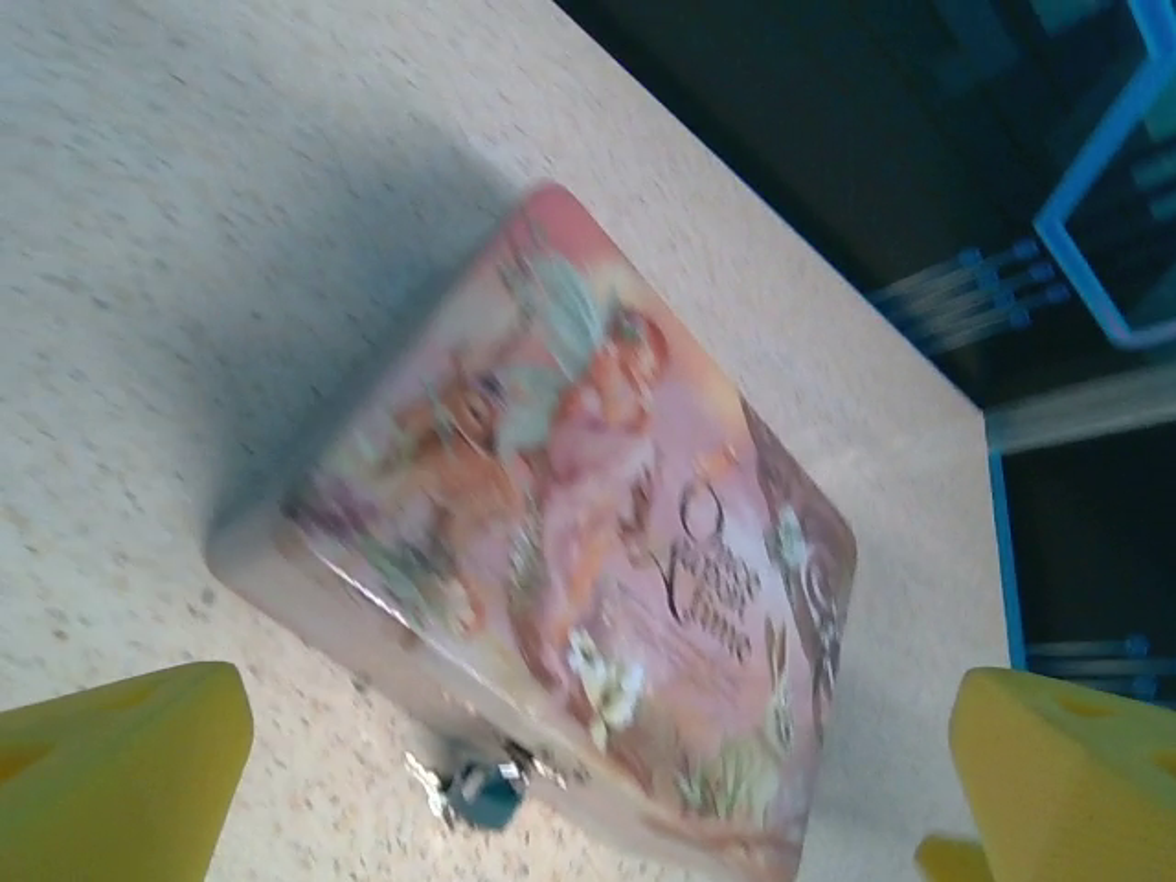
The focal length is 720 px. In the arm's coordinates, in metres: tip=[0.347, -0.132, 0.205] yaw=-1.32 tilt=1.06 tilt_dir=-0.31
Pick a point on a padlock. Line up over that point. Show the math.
Padlock: pixel (487, 794)
Where the gripper would land: (179, 700)
Error right in the picture: about 0.100 m
Error up in the picture: about -0.031 m
Picture right, in the arm's axes = (cos(yaw), sin(yaw)) = (cos(-1.32), sin(-1.32)) = (0.248, -0.969)
Picture up, in the arm's axes = (-sin(yaw), cos(yaw)) = (0.969, 0.248)
Move = error right * picture right + error up * picture up = 0.100 * (0.248, -0.969) + (-0.031) * (0.969, 0.248) = (-0.005, -0.105) m
Target = tip + move = (0.347, -0.132) + (-0.005, -0.105) = (0.342, -0.237) m
Length of the move = sqrt((-0.005)^2 + (-0.105)^2) = 0.105 m
Lined up to begin with (within 0.02 m)? 0.105 >= 0.02, so no
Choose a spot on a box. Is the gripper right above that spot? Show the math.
Box: pixel (607, 552)
Where the gripper would land: (179, 700)
Error right in the picture: about 0.106 m
Error up in the picture: about 0.051 m
Picture right, in the arm's axes = (cos(yaw), sin(yaw)) = (cos(-1.32), sin(-1.32)) = (0.248, -0.969)
Picture up, in the arm's axes = (-sin(yaw), cos(yaw)) = (0.969, 0.248)
Move = error right * picture right + error up * picture up = 0.106 * (0.248, -0.969) + 0.051 * (0.969, 0.248) = (0.076, -0.090) m
Target = tip + move = (0.347, -0.132) + (0.076, -0.090) = (0.423, -0.222) m
Length of the move = sqrt(0.076^2 + (-0.090)^2) = 0.118 m
Lined up (within 0.02 m)? 0.118 >= 0.02, so no
